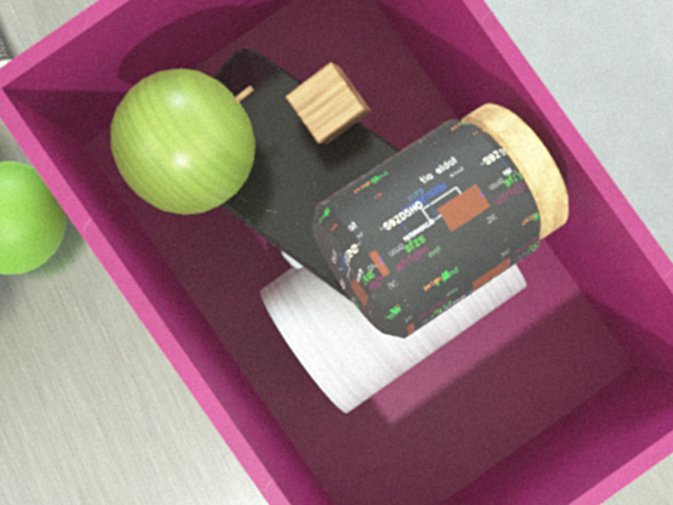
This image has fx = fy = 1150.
depth reading for pixel column 662, row 443 (millimetres) ... 487
camera depth of the jar at column 441, row 219 (millimetres) ... 474
Euclidean the cube at column 328, row 103–pixel column 372, row 478 (millimetres) ... 231
the cube at column 328, row 103 distance from viewpoint (millimetres) ... 534
3D distance between pixel column 0, row 183 and the jar at column 441, row 219 (millimetres) ... 260
viewer distance to pixel column 447, row 457 (millimetres) ... 652
camera depth of pixel column 520, row 227 (millimetres) ... 486
